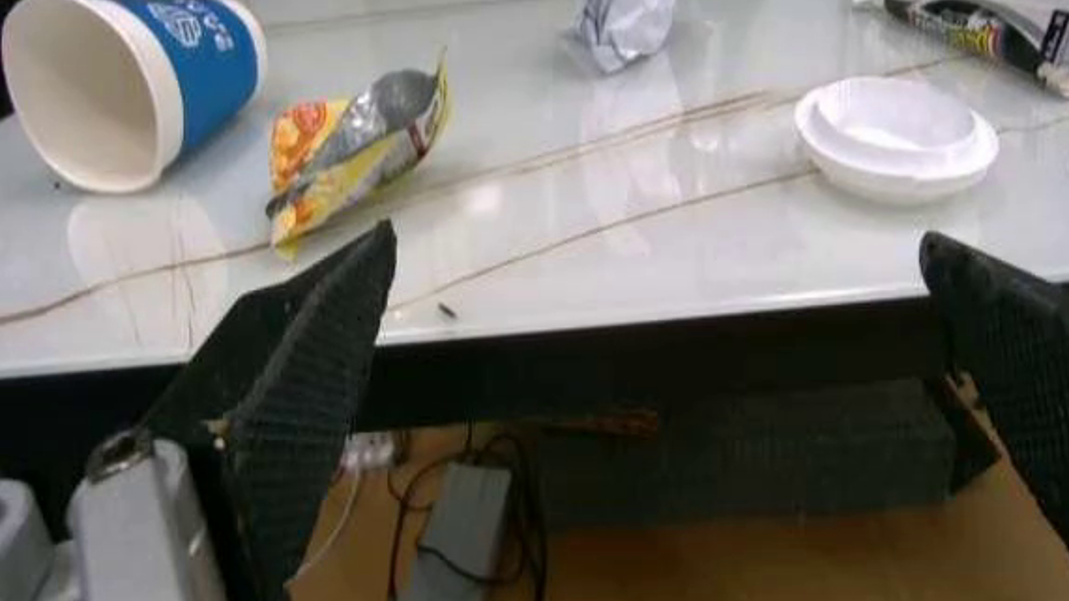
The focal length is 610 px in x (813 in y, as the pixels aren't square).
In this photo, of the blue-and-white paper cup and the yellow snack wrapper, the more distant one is the blue-and-white paper cup.
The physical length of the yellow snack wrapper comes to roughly nine centimetres.
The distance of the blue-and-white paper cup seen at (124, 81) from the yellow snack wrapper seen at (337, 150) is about seventeen centimetres.
